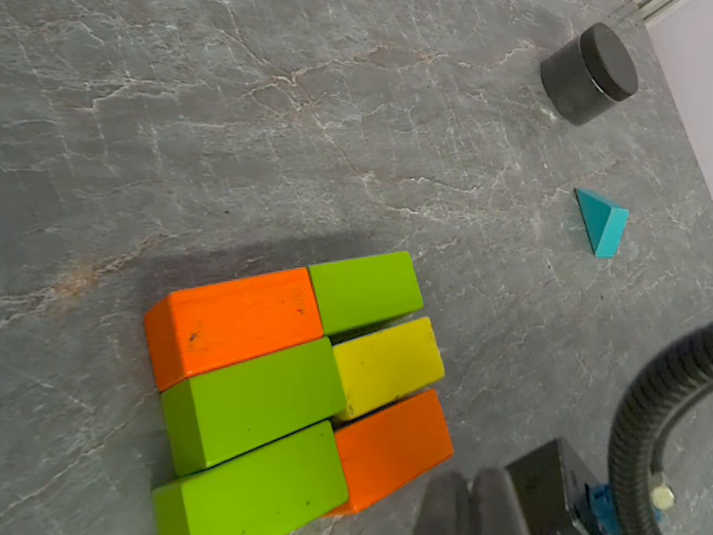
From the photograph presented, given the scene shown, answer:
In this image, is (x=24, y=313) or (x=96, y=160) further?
(x=96, y=160)

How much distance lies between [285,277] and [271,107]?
105 millimetres

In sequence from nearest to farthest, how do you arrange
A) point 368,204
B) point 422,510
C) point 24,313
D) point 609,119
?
point 422,510 → point 24,313 → point 368,204 → point 609,119

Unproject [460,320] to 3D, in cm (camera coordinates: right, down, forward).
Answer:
(6.4, 2.8, 35.2)

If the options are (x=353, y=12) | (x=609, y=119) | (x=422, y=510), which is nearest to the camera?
(x=422, y=510)

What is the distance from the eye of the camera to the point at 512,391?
359mm

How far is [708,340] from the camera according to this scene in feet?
0.34

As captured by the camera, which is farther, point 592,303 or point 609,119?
point 609,119

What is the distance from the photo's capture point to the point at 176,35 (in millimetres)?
299

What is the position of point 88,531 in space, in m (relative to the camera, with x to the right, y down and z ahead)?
(-0.086, 0.080, 0.228)

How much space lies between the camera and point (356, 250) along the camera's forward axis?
12.71 inches

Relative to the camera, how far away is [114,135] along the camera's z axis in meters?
0.27

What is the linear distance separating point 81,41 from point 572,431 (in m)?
0.34

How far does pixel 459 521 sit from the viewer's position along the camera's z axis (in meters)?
0.09

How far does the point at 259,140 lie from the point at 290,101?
0.111 feet

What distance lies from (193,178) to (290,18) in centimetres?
12.4

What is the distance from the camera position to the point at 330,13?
0.37 m

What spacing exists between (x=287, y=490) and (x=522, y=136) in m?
0.32

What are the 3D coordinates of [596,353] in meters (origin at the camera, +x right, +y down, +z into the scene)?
(0.178, 0.058, 0.419)

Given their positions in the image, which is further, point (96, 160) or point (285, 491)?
point (96, 160)

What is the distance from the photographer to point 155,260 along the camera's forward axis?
26.3cm

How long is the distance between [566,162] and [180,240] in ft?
1.11

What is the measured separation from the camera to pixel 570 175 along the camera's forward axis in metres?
0.48
